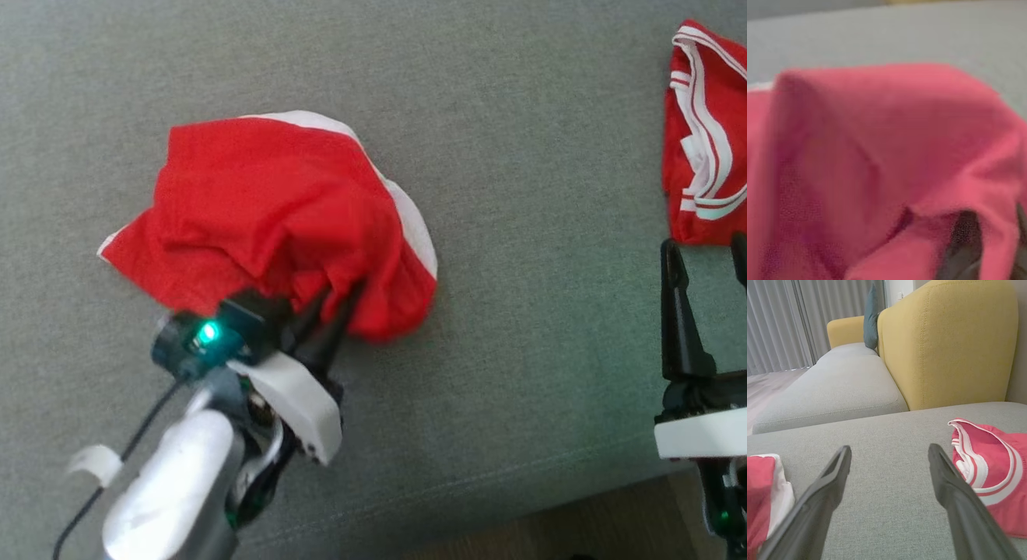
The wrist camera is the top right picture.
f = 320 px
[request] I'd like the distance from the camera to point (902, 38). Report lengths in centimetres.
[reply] 32.0 centimetres
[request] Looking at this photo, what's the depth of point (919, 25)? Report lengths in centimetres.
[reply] 35.3 centimetres
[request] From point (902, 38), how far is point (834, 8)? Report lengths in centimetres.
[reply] 27.2 centimetres
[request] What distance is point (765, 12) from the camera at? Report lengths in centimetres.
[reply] 51.1 centimetres
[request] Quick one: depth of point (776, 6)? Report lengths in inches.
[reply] 20.3 inches
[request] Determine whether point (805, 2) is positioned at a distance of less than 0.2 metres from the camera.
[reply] no
